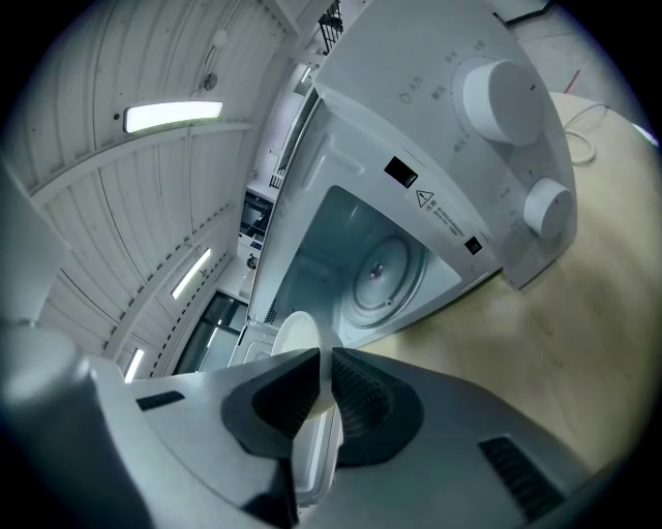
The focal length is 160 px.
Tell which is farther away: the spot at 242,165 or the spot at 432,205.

the spot at 242,165

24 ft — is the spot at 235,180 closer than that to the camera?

yes

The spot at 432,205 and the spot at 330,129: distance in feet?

0.3 ft

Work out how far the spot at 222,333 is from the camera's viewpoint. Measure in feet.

11.4 ft

